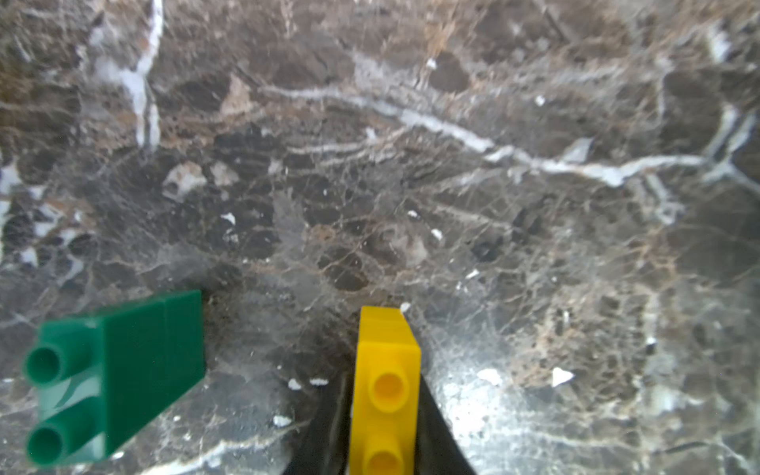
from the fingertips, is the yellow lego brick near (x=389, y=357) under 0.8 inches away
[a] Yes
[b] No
[b] No
